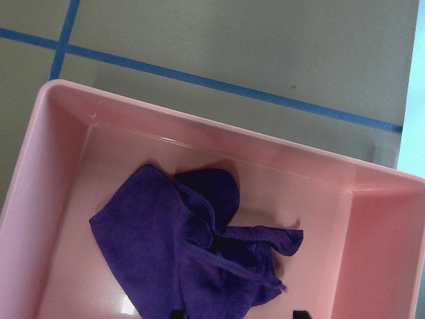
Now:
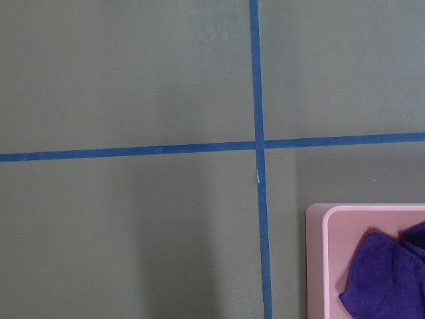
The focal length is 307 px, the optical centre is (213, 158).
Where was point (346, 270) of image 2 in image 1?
[111, 198]
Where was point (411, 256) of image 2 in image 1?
[174, 192]
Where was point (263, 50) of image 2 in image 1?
out of view
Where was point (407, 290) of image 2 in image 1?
[162, 229]
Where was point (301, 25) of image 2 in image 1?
out of view
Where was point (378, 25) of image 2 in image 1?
out of view
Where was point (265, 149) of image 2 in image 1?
[66, 54]
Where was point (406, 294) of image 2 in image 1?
[160, 232]
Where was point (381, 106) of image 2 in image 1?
[196, 46]
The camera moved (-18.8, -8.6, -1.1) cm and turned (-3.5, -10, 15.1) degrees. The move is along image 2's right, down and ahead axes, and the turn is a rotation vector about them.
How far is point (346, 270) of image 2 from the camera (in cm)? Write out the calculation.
Match in image 1: (111, 198)
Lens distortion: small
Without the rotation = (111, 198) rotated by (3.5, 10, -15.1) degrees = (178, 195)
Disparity in x = 178 - 346 = -168 px
Pixels from centre = 178 - 213 = -35 px
Depth = (focal length * move right - pixels from centre * move ahead) / disparity = (307 * (-18.8) - (-35) * (-1.1)) / (-168) = (-5771.6 - 38.5) / (-168) = -5810.1 / (-168) = 34.6 cm
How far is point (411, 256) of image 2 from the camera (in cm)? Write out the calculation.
Match in image 1: (174, 192)
Lens distortion: small
Without the rotation = (174, 192) rotated by (3.5, 10, -15.1) degrees = (235, 175)
Disparity in x = 235 - 411 = -176 px
Pixels from centre = 235 - 213 = 22 px
Depth = (focal length * move right - pixels from centre * move ahead) / disparity = (307 * (-18.8) - 22 * (-1.1)) / (-176) = (-5771.6 - (-24.2)) / (-176) = -5747.4 / (-176) = 32.7 cm
